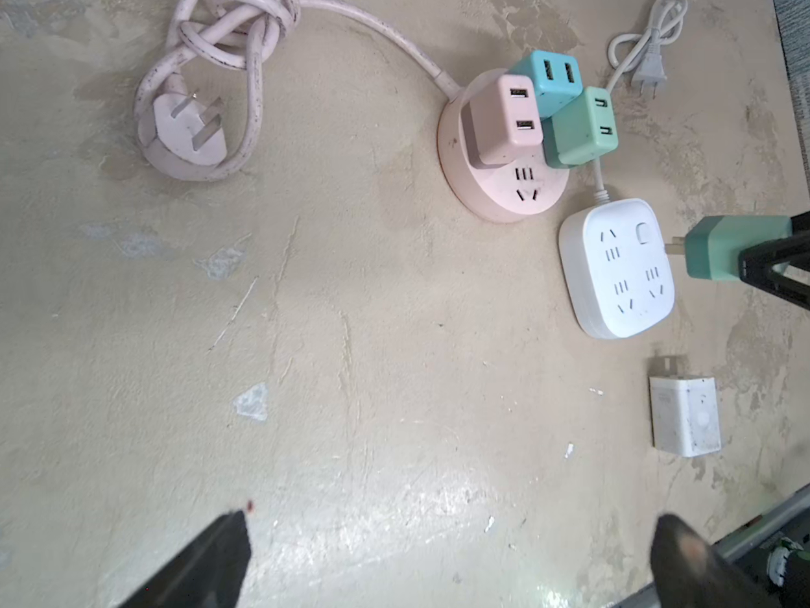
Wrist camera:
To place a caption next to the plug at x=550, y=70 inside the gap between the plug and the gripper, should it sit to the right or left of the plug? left
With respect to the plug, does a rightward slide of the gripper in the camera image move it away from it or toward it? toward it
